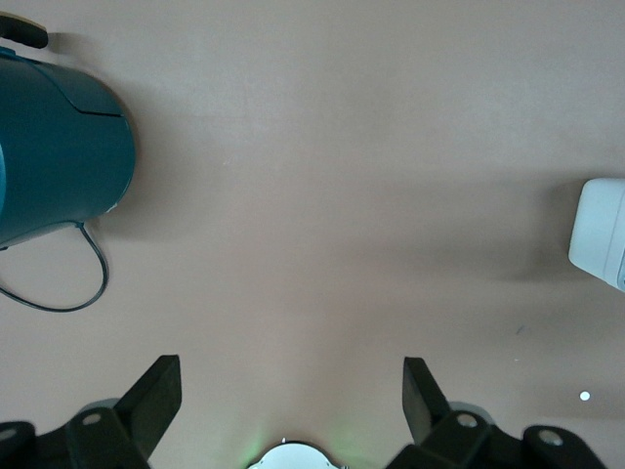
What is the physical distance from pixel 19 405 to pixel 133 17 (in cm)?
72.1

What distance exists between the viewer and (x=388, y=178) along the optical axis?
1.941 ft

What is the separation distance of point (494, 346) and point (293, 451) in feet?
1.36

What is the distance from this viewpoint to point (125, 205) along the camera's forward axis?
2.002ft

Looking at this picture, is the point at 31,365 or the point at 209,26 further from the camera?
the point at 31,365

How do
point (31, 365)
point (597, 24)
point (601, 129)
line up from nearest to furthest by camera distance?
point (597, 24), point (601, 129), point (31, 365)

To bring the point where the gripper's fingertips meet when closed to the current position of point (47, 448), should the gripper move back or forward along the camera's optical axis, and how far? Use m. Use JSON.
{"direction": "back", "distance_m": 0.063}

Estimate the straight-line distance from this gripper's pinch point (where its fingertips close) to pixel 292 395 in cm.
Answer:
57.7

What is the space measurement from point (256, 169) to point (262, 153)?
0.03 m

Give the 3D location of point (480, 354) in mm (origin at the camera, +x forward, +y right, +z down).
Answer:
(666, 293, 204)

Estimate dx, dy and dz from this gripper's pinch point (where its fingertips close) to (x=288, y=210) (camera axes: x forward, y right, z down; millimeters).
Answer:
(444, -33, -107)

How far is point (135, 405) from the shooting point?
0.12 metres

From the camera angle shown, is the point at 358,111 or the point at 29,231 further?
the point at 358,111

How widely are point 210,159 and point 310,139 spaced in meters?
0.16

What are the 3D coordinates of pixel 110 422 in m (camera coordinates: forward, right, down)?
(0.104, -0.057, 0.051)

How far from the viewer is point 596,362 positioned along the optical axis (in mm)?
666

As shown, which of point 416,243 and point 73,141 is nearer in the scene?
point 73,141

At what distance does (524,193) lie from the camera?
59.3 centimetres

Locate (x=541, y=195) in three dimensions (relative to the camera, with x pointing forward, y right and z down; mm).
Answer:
(593, 357, -68)

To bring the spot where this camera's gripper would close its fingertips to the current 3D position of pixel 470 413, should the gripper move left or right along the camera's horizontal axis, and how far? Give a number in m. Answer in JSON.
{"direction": "right", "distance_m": 0.055}

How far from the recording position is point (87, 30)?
0.55m

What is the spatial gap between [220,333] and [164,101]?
39.2cm

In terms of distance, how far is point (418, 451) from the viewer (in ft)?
0.28

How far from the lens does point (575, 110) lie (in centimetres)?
56.1

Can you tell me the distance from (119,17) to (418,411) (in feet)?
2.11

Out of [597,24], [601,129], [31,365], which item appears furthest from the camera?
[31,365]

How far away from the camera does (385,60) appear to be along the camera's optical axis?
549 mm
